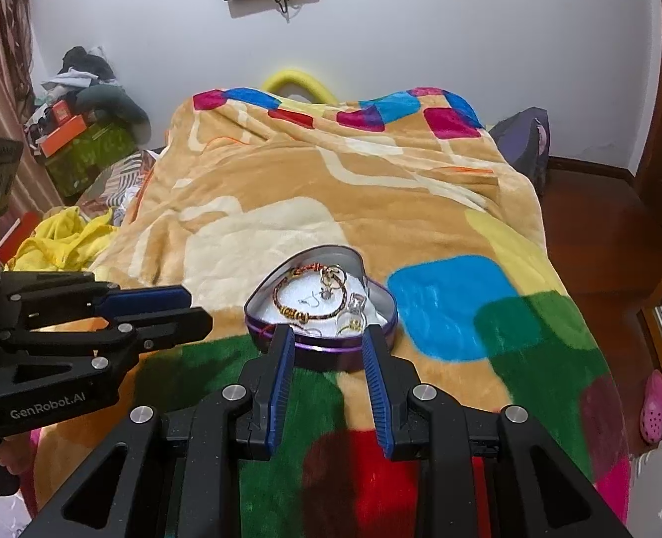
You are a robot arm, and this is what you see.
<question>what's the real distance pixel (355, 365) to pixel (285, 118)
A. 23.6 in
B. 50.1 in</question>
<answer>A.</answer>
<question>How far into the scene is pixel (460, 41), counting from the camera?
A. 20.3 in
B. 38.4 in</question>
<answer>B.</answer>
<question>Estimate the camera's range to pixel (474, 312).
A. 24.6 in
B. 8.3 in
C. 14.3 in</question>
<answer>B.</answer>
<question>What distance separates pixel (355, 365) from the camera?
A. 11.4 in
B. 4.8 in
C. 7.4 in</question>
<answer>C.</answer>
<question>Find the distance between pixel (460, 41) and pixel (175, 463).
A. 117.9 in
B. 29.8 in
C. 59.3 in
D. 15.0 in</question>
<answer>C.</answer>
